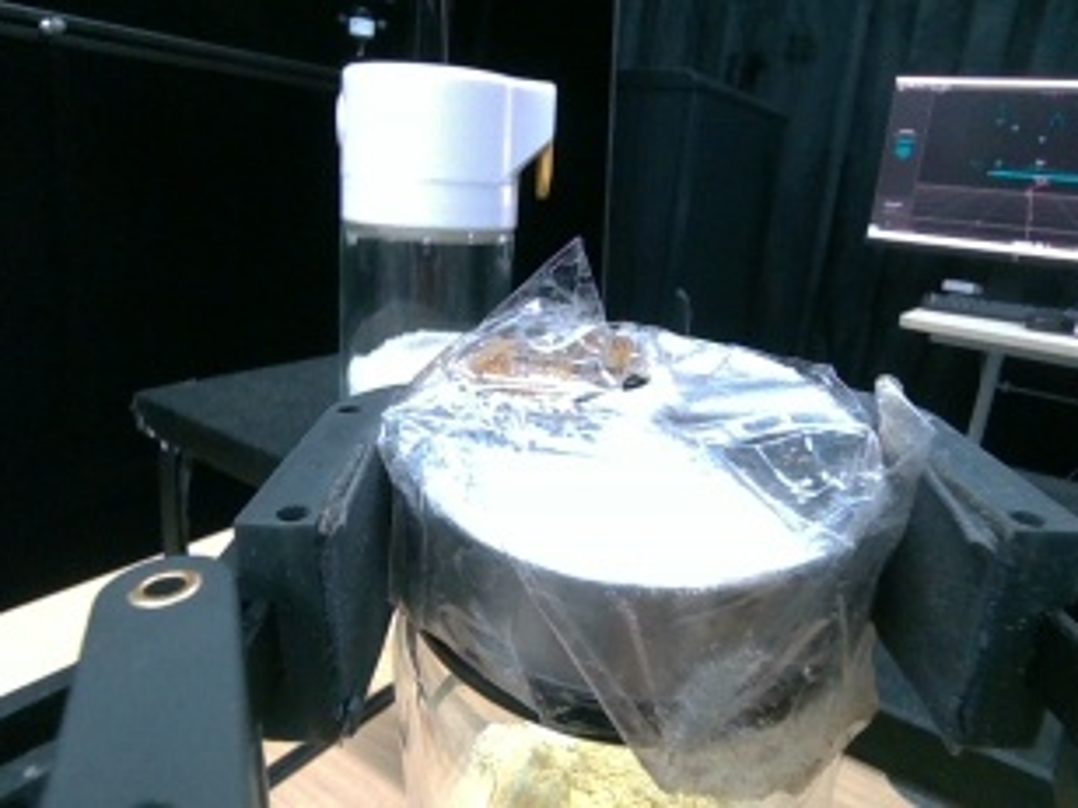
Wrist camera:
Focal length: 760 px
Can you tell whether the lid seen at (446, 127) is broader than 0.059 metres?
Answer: No
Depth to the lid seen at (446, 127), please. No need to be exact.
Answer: 0.23 metres
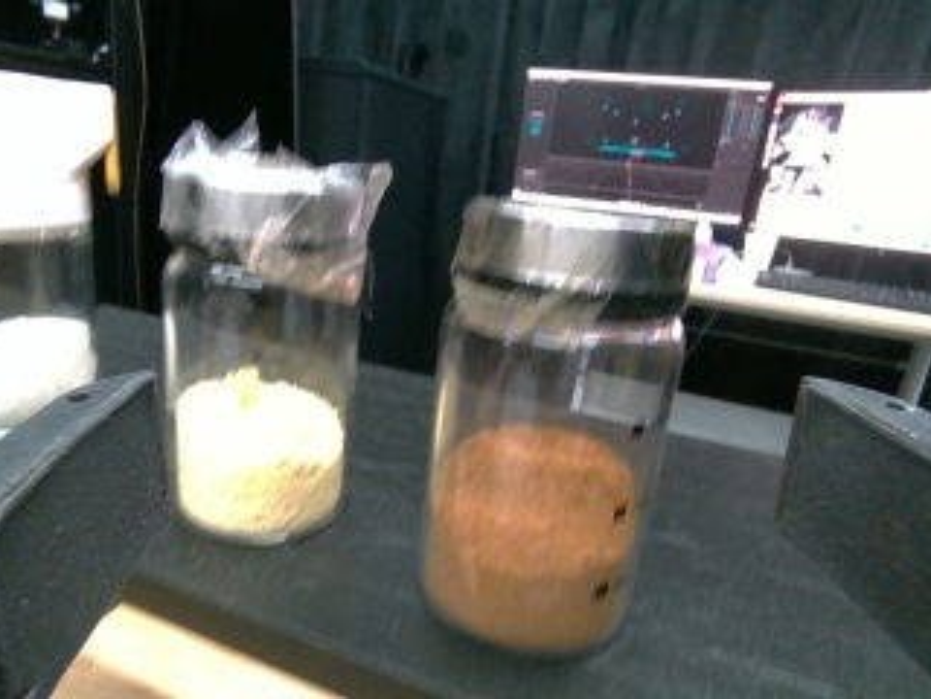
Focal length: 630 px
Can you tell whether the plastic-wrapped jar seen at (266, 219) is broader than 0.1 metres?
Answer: No
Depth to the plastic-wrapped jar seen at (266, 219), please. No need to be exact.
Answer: 0.16 metres
